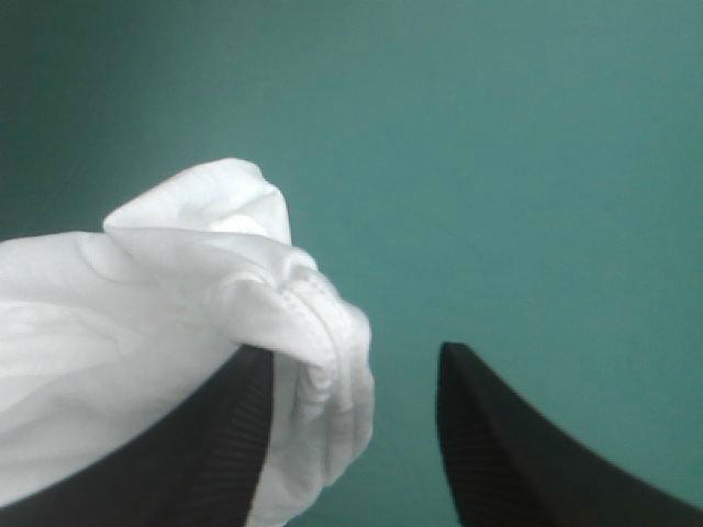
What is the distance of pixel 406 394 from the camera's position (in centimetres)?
23.1

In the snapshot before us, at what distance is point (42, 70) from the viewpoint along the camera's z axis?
8.55 inches

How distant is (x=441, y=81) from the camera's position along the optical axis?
0.25 m

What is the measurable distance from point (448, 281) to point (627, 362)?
0.09m

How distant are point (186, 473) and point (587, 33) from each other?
11.05 inches

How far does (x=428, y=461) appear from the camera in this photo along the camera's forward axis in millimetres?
229

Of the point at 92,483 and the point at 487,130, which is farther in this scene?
the point at 487,130

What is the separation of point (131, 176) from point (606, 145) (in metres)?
0.22

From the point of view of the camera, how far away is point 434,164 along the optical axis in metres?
0.25

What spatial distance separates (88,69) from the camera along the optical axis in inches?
8.70

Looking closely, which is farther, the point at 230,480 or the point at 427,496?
the point at 427,496

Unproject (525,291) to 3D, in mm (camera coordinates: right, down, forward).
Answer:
(80, 24, 249)

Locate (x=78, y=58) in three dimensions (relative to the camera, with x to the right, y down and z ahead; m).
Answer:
(-0.109, -0.072, 0.221)

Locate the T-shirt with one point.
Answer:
(165,286)

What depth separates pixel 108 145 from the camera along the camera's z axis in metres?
0.22

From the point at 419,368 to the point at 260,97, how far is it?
135 mm

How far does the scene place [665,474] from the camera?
0.818 feet

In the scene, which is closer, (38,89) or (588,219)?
(38,89)
